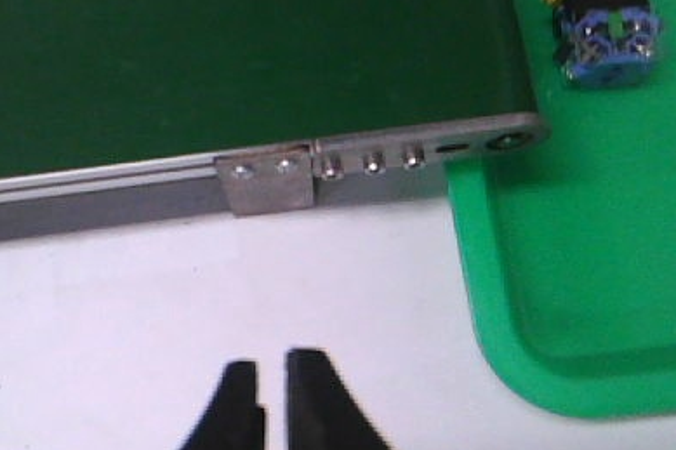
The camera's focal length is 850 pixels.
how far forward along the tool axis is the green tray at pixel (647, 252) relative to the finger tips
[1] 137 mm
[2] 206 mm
[2]
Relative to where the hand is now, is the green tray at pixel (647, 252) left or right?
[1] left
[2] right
[2]
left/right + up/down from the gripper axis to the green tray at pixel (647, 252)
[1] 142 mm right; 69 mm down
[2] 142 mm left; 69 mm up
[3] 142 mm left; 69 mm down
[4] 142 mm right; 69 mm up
[1]
